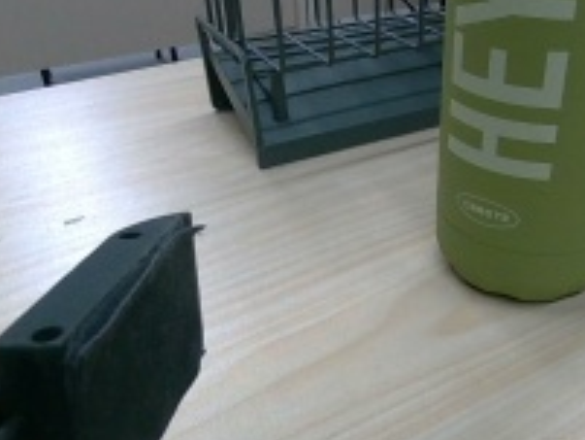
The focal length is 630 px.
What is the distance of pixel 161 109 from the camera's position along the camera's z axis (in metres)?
0.424

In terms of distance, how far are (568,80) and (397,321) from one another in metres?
0.102

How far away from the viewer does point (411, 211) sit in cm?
28.9

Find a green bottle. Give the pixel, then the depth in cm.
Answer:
(554, 71), 17.4 cm

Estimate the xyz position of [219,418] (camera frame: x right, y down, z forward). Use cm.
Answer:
(-2.1, 6.0, 19.8)

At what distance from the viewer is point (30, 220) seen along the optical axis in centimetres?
31.2

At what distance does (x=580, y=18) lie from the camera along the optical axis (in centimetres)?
16.5

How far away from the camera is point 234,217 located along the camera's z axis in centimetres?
30.0

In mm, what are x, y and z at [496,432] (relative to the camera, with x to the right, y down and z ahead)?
(60, 62, 180)

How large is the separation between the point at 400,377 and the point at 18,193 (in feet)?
0.737

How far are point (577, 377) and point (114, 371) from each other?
165mm

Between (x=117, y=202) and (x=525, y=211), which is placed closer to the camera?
(x=525, y=211)

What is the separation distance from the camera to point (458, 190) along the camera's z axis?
0.216 metres

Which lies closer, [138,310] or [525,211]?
[138,310]

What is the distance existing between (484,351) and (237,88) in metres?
0.214

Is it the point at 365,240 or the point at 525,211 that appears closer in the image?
the point at 525,211

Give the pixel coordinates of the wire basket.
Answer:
(327, 27)

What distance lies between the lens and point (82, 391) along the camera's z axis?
0.228 ft

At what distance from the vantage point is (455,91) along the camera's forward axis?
0.655 feet
